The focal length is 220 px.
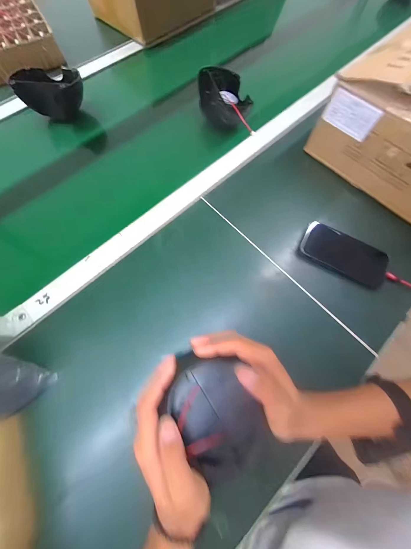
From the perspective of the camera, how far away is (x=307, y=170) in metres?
0.45

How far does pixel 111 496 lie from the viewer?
34.6 centimetres

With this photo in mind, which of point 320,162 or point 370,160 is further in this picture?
point 320,162

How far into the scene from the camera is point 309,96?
500 millimetres

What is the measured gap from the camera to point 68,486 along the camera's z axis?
1.021 ft

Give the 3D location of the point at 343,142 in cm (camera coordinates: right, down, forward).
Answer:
(25.2, -24.0, 39.5)

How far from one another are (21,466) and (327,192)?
64.5cm

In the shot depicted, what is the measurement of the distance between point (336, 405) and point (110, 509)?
0.39 meters

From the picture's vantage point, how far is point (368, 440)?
28.4 centimetres

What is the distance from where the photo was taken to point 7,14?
0.52m

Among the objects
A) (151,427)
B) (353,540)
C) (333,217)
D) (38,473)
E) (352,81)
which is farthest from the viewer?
(333,217)

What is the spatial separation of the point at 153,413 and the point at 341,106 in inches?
20.97

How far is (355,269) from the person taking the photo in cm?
37.2

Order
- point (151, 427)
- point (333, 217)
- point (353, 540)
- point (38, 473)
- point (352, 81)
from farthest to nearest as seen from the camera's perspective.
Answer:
1. point (333, 217)
2. point (352, 81)
3. point (38, 473)
4. point (353, 540)
5. point (151, 427)

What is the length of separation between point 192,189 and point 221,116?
181 mm

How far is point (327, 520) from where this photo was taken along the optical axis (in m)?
0.28

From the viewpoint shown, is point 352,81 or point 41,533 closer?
point 41,533

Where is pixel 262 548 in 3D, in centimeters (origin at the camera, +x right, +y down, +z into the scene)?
(7.6, 36.2, 28.7)

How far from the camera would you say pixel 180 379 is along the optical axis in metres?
0.24

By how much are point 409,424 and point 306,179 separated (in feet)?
1.39

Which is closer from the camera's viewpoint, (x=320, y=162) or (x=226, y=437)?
(x=226, y=437)

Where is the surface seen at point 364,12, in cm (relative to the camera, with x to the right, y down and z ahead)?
(83.4, -137.5, 114.1)

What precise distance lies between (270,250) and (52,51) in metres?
0.69
